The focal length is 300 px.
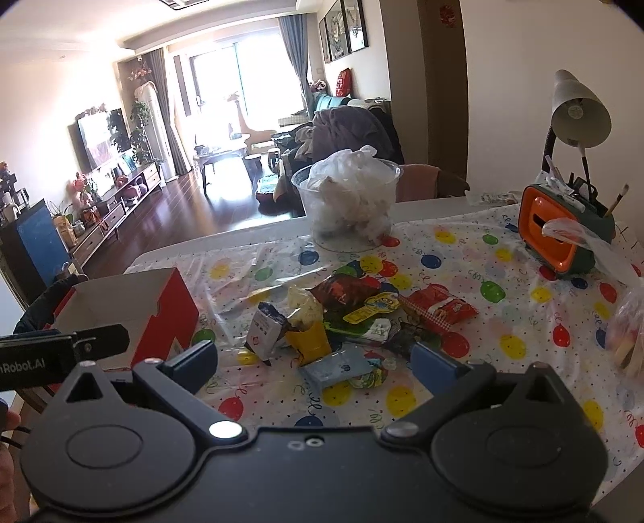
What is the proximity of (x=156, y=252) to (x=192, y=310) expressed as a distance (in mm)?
373

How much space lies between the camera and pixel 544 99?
1.967 feet

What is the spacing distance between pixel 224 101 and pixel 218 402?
482.9 cm

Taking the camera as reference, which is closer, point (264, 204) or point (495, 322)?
point (495, 322)

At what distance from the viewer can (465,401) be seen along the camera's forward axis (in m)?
0.066

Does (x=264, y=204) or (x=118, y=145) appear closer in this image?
(x=264, y=204)

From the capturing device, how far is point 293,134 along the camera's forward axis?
2.120m

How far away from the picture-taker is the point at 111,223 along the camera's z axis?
8.605ft

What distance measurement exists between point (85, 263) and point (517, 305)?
9.691ft

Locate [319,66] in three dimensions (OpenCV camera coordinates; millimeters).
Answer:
(59, -3217, 3808)

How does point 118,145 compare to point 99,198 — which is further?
point 118,145

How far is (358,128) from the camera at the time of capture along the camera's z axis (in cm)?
182.4

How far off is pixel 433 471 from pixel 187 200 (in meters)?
3.860

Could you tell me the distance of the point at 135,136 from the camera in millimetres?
3523

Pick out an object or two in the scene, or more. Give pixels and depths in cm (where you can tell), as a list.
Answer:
- red packet (440, 308): 40.0 cm
- yellow packet (309, 342): 39.9 cm
- pale blue packet (336, 368): 36.8 cm
- grey lamp (579, 108)
- plastic bag (628, 322)
- orange holder (536, 205): 47.9 cm

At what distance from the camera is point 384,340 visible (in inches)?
15.60

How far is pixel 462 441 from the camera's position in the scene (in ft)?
0.163

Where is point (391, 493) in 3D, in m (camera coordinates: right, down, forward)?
(0.013, 0.037, 0.040)
